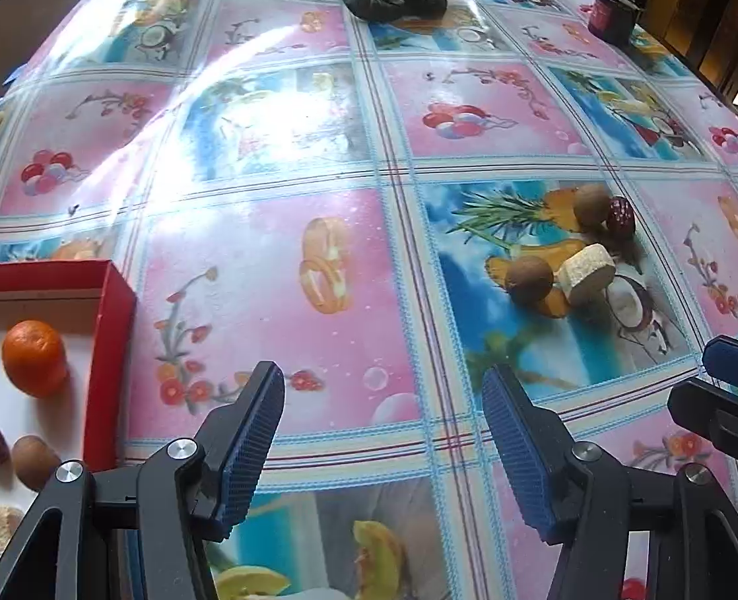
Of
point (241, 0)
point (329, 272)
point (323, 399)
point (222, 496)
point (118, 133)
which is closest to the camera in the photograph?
point (222, 496)

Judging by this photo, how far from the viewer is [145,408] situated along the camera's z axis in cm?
15.4

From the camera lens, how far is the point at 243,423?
0.089 metres

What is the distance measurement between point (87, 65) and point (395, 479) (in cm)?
37.9

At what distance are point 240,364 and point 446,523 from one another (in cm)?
10.5

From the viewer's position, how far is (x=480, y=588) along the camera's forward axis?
4.74 inches

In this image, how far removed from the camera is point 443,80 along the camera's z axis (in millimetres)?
270

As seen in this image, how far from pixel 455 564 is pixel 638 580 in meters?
0.086

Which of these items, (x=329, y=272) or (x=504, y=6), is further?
(x=504, y=6)

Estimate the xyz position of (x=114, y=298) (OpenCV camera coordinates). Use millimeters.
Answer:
(-113, 1, 156)

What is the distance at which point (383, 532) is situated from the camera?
0.133m

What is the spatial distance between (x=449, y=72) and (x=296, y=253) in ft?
0.665

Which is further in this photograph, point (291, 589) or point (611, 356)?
point (611, 356)

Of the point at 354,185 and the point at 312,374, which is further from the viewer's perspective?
the point at 354,185

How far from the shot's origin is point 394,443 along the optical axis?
0.150 m

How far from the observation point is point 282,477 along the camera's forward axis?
0.471 feet

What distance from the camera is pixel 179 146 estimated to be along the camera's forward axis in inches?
9.28

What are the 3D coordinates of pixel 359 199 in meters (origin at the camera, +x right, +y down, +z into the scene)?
(-0.005, -0.053, 0.210)

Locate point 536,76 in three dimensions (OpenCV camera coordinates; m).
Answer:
(0.141, -0.186, 0.283)

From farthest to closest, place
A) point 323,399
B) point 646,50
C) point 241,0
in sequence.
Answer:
point 646,50
point 241,0
point 323,399

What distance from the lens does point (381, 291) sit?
0.603 ft

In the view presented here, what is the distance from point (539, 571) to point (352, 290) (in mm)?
147

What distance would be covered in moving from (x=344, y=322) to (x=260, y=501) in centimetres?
8.3
